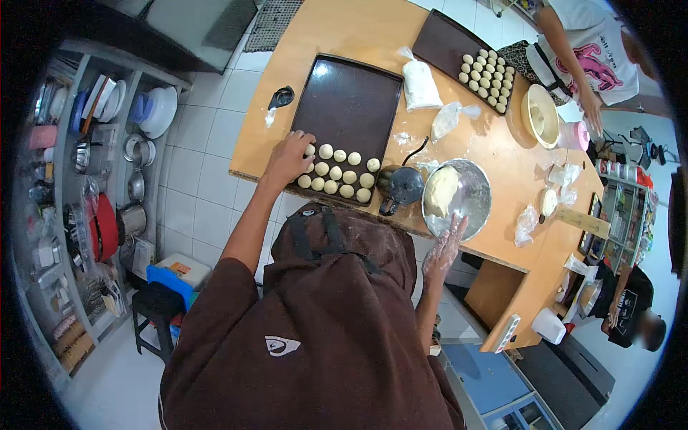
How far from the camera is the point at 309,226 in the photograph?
422 mm

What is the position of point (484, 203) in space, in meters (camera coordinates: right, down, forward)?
(0.386, -0.056, 0.545)

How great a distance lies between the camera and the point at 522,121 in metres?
0.548

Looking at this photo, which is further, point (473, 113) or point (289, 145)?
point (473, 113)

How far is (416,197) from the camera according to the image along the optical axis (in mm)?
469

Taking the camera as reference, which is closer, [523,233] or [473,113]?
[473,113]

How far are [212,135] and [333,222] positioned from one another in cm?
121.0

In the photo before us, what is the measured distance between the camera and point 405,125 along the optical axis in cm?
53.3

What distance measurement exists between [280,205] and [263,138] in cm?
80.5

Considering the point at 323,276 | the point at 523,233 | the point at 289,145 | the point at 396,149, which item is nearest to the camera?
the point at 323,276

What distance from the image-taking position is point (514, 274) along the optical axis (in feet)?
3.537

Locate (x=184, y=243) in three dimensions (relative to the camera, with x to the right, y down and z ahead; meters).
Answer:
(-1.168, 0.144, 1.244)

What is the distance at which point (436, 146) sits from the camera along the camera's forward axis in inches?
21.68

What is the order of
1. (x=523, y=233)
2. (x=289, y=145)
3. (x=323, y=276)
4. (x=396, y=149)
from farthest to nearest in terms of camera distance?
(x=523, y=233) > (x=396, y=149) > (x=289, y=145) > (x=323, y=276)

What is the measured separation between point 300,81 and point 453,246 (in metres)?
0.545

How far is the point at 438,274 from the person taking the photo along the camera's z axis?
445 mm

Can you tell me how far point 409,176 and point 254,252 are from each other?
1.143 feet

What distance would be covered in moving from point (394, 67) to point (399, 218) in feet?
1.413

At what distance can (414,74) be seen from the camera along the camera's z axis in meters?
0.460

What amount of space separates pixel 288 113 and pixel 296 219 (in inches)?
10.83

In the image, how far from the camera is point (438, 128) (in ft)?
1.613

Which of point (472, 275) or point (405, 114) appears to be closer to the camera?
point (405, 114)

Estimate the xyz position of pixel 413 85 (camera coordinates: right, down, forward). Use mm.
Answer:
(167, -358, 477)
